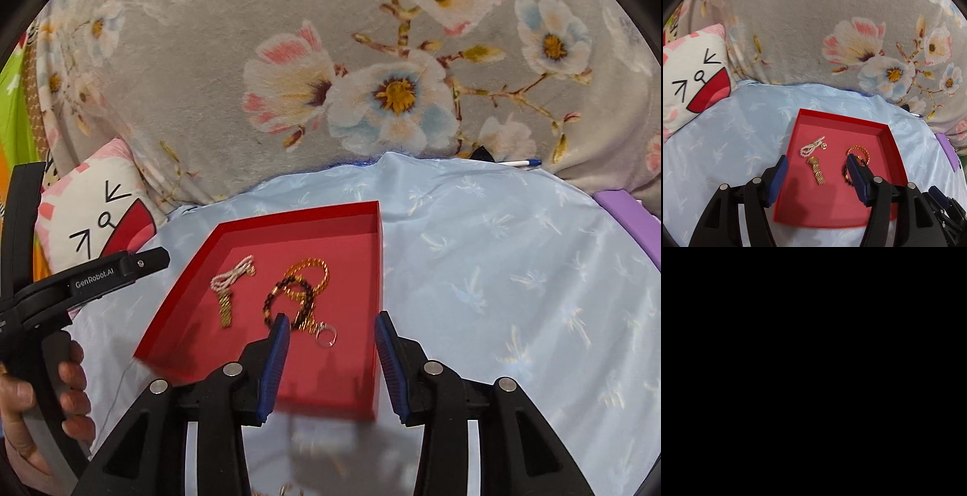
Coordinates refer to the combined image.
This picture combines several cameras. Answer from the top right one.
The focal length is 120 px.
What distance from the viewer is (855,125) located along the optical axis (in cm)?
30.1

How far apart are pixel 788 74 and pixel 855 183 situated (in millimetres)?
409

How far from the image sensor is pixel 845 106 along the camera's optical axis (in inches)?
14.27

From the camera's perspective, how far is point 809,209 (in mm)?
169

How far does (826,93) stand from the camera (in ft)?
1.33

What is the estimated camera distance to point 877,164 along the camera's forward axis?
0.25m

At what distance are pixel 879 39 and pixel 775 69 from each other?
0.36 meters

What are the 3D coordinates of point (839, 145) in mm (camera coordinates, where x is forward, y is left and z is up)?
(280, -57, -51)

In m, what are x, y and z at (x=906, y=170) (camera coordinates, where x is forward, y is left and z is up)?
(0.244, -0.252, -0.128)

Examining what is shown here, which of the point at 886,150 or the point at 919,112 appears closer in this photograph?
the point at 886,150

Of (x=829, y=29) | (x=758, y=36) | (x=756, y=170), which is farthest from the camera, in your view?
(x=758, y=36)

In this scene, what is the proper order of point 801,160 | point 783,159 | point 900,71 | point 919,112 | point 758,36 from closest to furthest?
point 783,159, point 801,160, point 758,36, point 900,71, point 919,112

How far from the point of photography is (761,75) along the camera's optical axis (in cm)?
41.0

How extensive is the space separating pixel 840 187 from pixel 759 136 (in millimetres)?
204

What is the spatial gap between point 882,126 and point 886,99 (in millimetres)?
203

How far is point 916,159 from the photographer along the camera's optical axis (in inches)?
10.72

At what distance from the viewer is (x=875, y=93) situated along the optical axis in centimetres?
41.9

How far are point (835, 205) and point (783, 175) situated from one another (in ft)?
0.47

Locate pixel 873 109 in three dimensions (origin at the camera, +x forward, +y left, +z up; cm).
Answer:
(36.8, -19.1, 4.5)

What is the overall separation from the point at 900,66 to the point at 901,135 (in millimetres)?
232

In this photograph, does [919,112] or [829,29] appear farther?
[919,112]

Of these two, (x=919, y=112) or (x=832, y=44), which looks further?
(x=919, y=112)

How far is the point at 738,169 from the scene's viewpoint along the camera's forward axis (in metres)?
0.19
